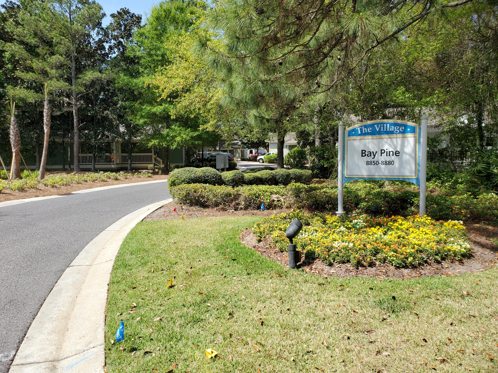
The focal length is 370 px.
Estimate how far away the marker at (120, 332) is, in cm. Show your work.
Opposite edges: (121, 320), (120, 341)
True size across the view: about 15.8 cm
Size in the image = sqrt((121 - 120)^2 + (341 - 320)^2) = 21 px
Distance from the camera = focal length * true size / size in the image = 370 * 15.8 / 21 = 278.4 cm
